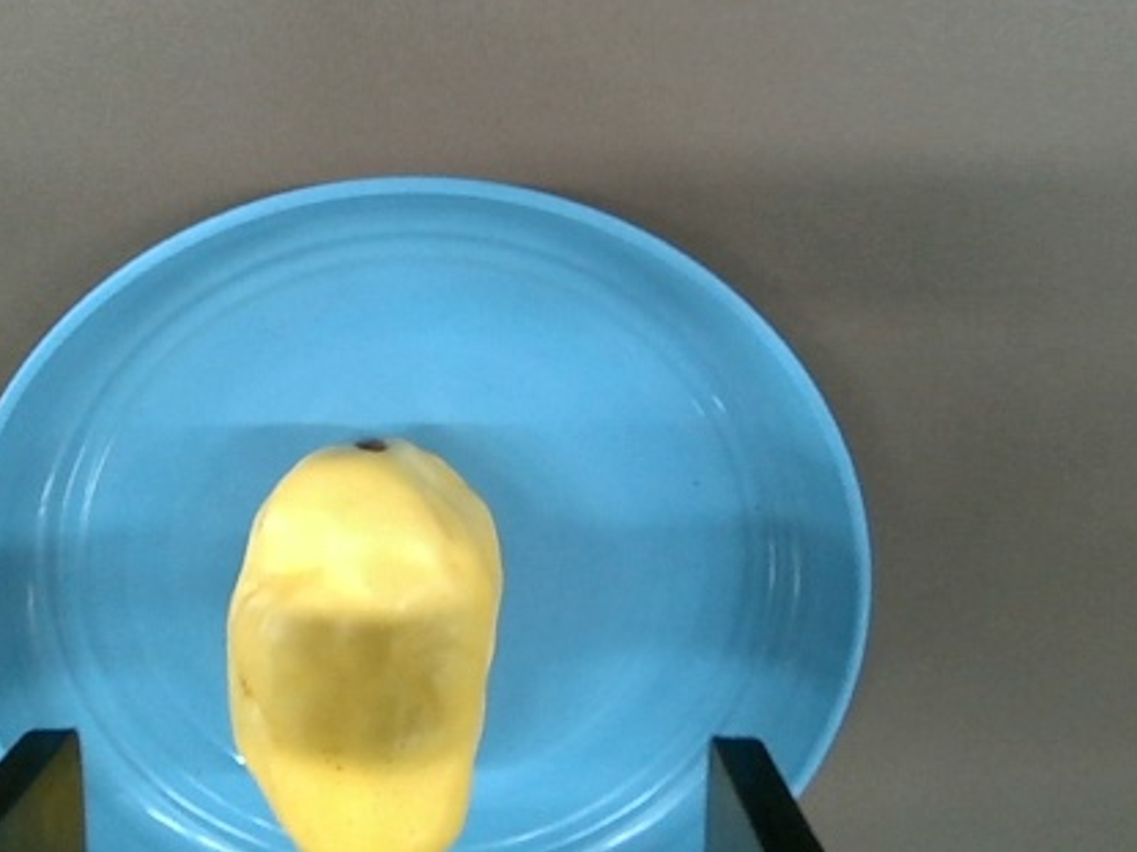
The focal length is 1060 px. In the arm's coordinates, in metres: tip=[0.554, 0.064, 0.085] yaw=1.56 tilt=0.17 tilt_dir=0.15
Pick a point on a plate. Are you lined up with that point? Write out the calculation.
Plate: pixel (689, 423)
Spot straight below the gripper: (409, 658)
Gap right in the image ≈ 0.062 m
Gap up in the image ≈ 0.027 m
Image right, in the arm's axes = (cos(yaw), sin(yaw)) = (cos(1.56), sin(1.56)) = (0.011, 1.000)
Image up, in the arm's axes = (-sin(yaw), cos(yaw)) = (-1.000, 0.011)
Move = gap right × image right + gap up × image up = 0.062 × (0.011, 1.000) + 0.027 × (-1.000, 0.011) = (-0.026, 0.062) m
New position = tip + move = (0.554, 0.064) + (-0.026, 0.062) = (0.528, 0.126) m
Distance to move = √((-0.026)² + 0.062²) = 0.067 m
Lined up (within 0.02 m)? 0.067 ≥ 0.02, so no
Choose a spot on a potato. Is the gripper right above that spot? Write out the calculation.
Potato: pixel (365, 653)
Spot straight below the gripper: (409, 658)
Gap right in the image ≈ -0.008 m
Gap up in the image ≈ 0.001 m
Image right, in the arm's axes = (cos(yaw), sin(yaw)) = (cos(1.56), sin(1.56)) = (0.011, 1.000)
Image up, in the arm's axes = (-sin(yaw), cos(yaw)) = (-1.000, 0.011)
Move = gap right × image right + gap up × image up = -0.008 × (0.011, 1.000) + 0.001 × (-1.000, 0.011) = (-0.001, -0.008) m
New position = tip + move = (0.554, 0.064) + (-0.001, -0.008) = (0.553, 0.056) m
Distance to move = √((-0.001)² + (-0.008)²) = 0.008 m
Lined up (within 0.02 m)? 0.008 < 0.02, so yes
